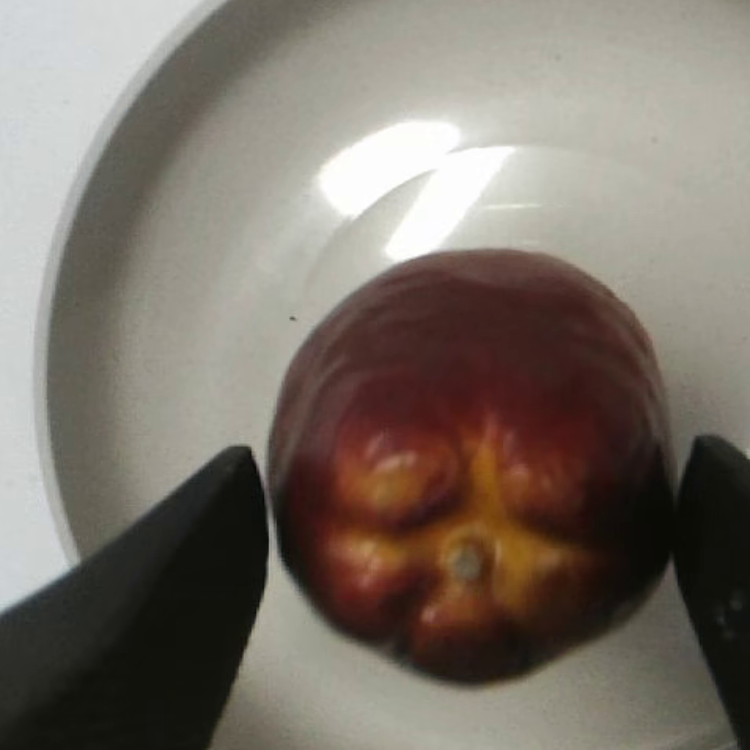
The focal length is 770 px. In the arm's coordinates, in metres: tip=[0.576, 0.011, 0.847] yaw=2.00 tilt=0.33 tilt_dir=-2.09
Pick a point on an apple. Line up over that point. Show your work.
Apple: pixel (469, 452)
Going straight down, the gripper lands at: (473, 505)
Error right in the image: about 0.004 m
Error up in the image: about 0.017 m
Image right, in the arm's axes = (cos(yaw), sin(yaw)) = (cos(2.00), sin(2.00)) = (-0.416, 0.909)
Image up, in the arm's axes = (-sin(yaw), cos(yaw)) = (-0.909, -0.416)
Move = error right * image right + error up * image up = 0.004 * (-0.416, 0.909) + 0.017 * (-0.909, -0.416) = (-0.017, -0.003) m
New position = tip + move = (0.576, 0.011) + (-0.017, -0.003) = (0.559, 0.008) m
Distance to move = sqrt((-0.017)^2 + (-0.003)^2) = 0.017 m
Lined up before moving (within 0.02 m)? 0.017 < 0.02, so yes
